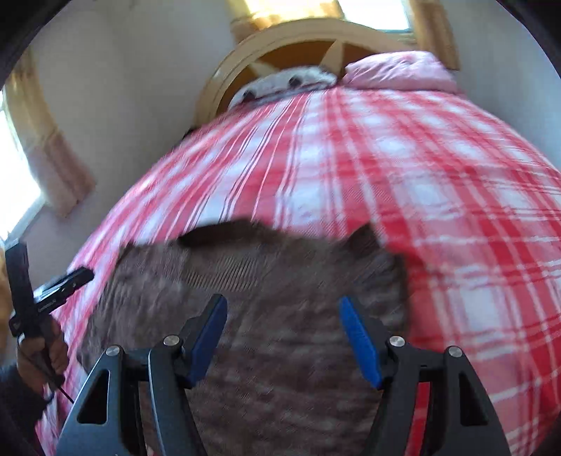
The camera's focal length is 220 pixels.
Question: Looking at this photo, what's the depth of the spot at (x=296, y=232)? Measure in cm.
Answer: Its depth is about 25.6 centimetres.

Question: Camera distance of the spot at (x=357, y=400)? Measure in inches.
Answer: 4.2 inches, roughly.

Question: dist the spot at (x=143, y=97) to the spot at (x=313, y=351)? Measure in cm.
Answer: About 240.2 centimetres apart.

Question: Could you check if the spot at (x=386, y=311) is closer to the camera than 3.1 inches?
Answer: No.

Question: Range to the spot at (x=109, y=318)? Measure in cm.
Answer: Roughly 24.3 centimetres.

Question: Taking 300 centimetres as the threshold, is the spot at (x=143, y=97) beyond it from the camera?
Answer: No.

